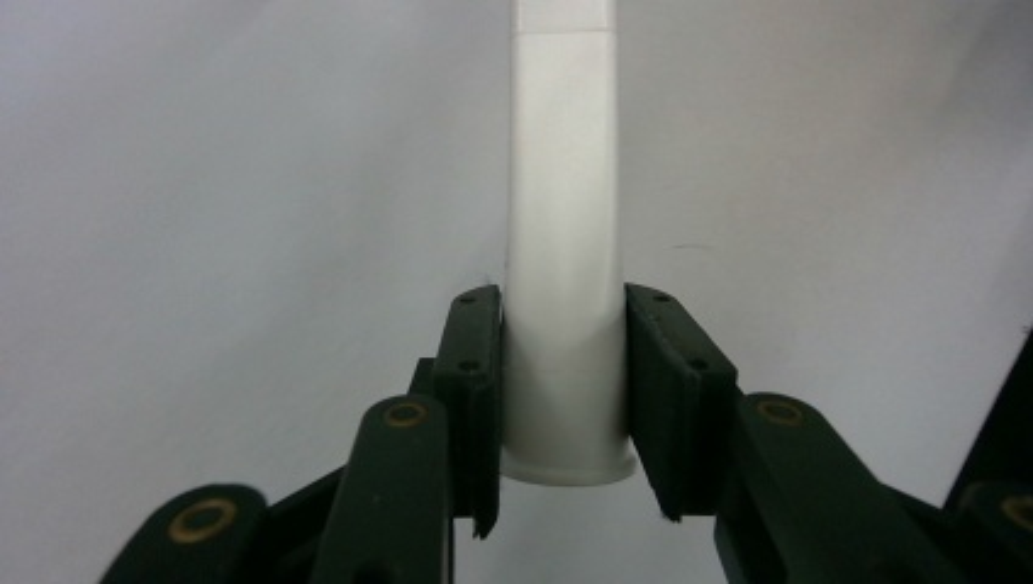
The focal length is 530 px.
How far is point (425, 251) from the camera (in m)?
0.162
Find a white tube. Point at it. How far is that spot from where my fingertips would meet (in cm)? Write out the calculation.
Where the fingertips would meet: at (561, 327), depth ≈ 11.4 cm
White tube: at (564, 441), depth ≈ 7.5 cm
Forward = object depth − fingertip depth = 7.5 − 11.4 = -3.9 cm
Right of the fingertips ≈ -0.3 cm
Down from the fingertips ≈ 1.4 cm
Total distance = √(forward² + right² + down²) = √((-3.9)² + (-0.3)² + 1.4²) = 4.2 cm
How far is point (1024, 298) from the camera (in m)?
0.202
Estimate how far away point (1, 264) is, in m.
0.140
